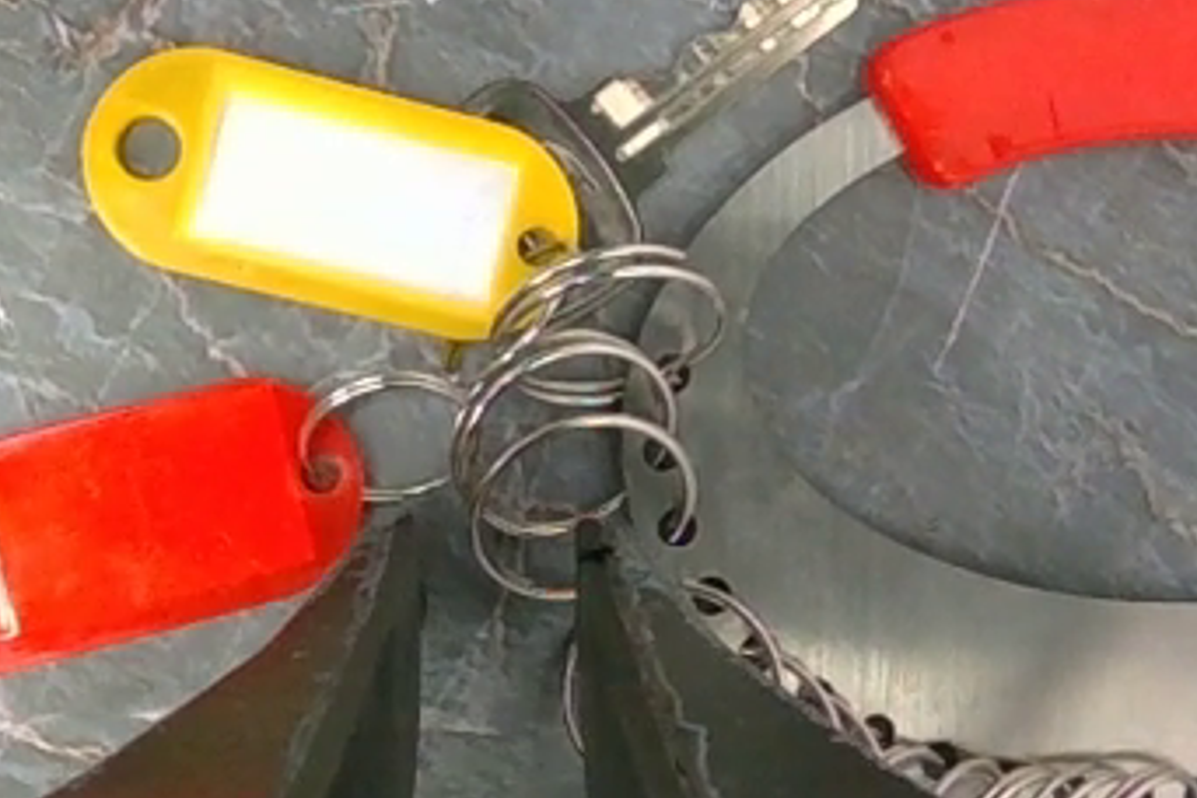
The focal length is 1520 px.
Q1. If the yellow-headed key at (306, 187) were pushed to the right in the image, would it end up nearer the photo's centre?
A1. yes

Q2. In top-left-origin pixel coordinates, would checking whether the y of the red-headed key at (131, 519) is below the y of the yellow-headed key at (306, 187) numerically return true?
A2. no

